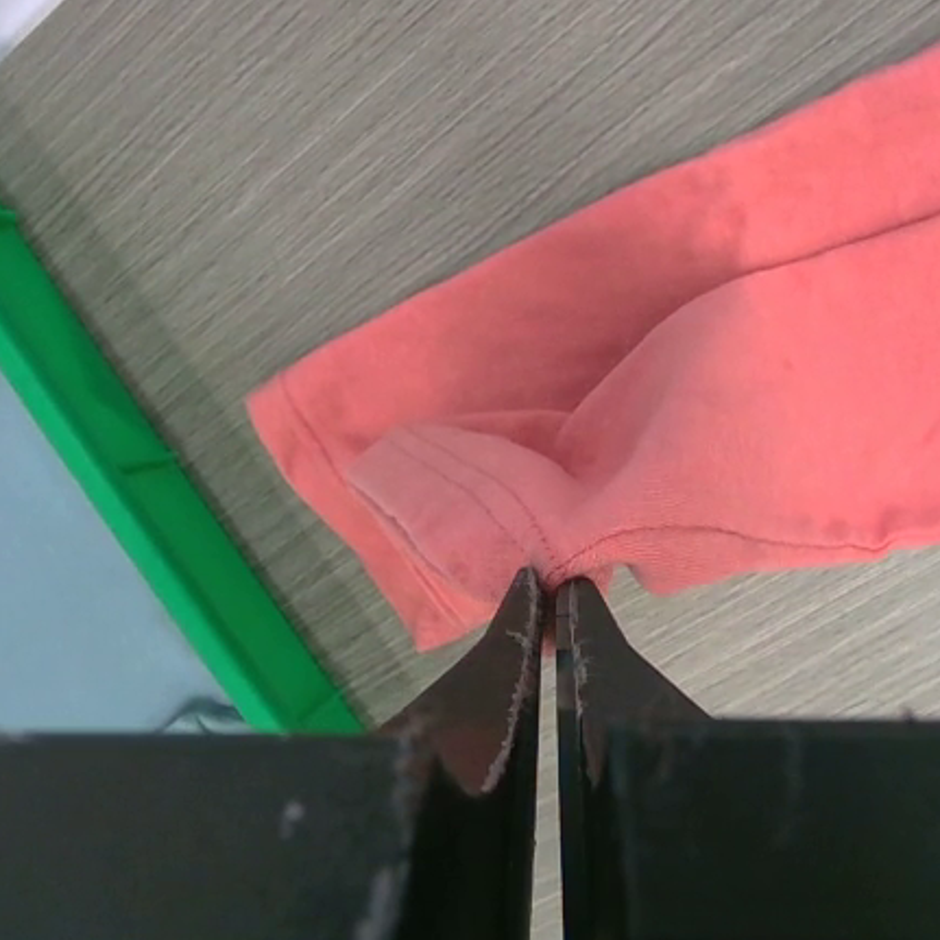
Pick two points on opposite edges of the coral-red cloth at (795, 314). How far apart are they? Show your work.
Real span ≈ 15.3 cm
Edge pixels: (747, 136), (860, 557)
Span in pixels = √((860 - 747)² + (557 - 136)²) = 436 px
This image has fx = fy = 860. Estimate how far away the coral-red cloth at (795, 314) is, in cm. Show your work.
Distance from the camera = focal length × real span / span in pixels = 860 × 15.3 / 436 = 30.2 cm
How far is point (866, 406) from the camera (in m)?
0.29
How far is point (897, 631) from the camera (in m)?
0.32
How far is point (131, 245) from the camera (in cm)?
36.4
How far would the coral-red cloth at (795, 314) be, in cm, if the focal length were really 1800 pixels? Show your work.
Distance from the camera = focal length × real span / span in pixels = 1800 × 15.3 / 436 = 63.2 cm
